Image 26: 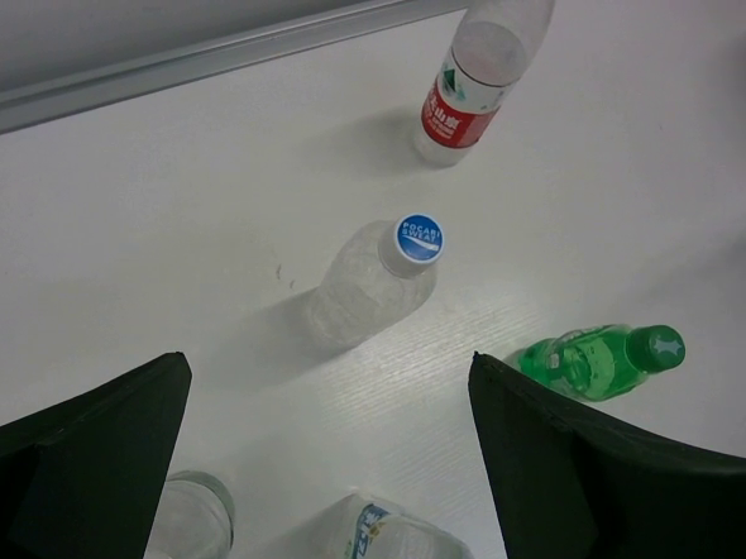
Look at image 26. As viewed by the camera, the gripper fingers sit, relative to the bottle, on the left.
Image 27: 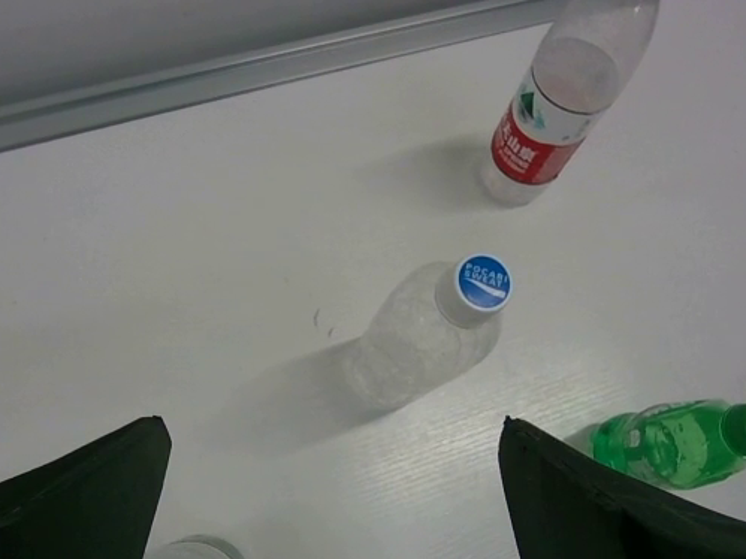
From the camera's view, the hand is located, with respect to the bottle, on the left.
